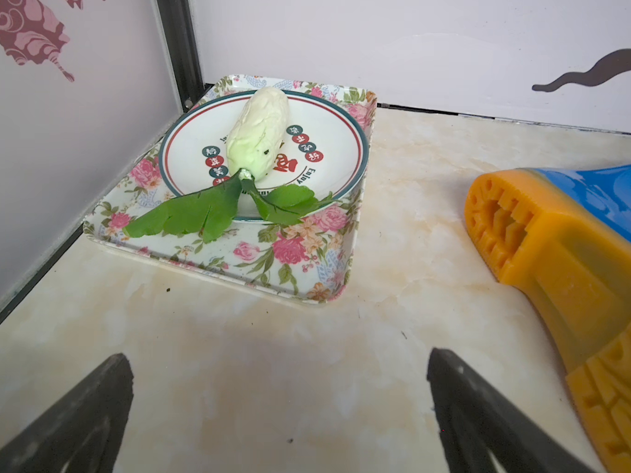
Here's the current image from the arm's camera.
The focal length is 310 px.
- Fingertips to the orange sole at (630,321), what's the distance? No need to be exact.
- 0.16 metres
